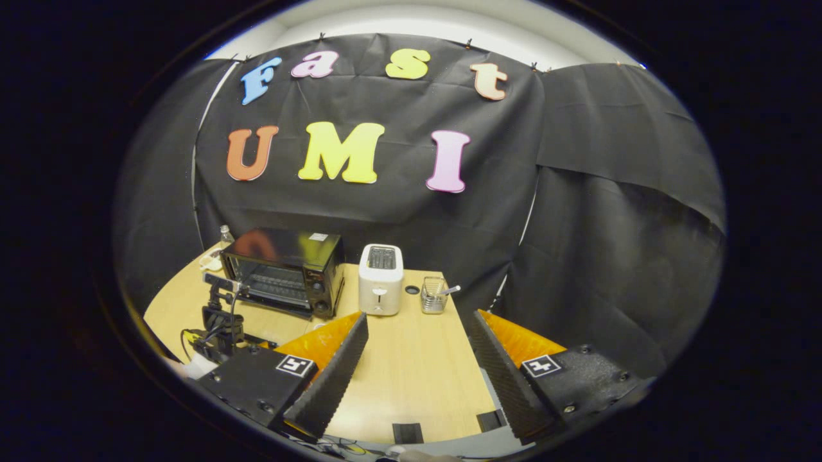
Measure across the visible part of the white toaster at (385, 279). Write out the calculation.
Real size ≈ 11.6 cm
Edge pixels: (359, 279), (402, 279)
Size in pixels = 402 - 359 = 43 px
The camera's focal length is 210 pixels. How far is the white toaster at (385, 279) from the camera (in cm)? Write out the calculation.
Depth = focal length × real size / size in pixels = 210 × 11.6 / 43 = 56.7 cm
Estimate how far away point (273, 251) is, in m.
0.479
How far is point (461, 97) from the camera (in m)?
0.722
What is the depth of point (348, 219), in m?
0.859
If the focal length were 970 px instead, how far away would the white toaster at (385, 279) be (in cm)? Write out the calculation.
Depth = focal length × real size / size in pixels = 970 × 11.6 / 43 = 261.7 cm
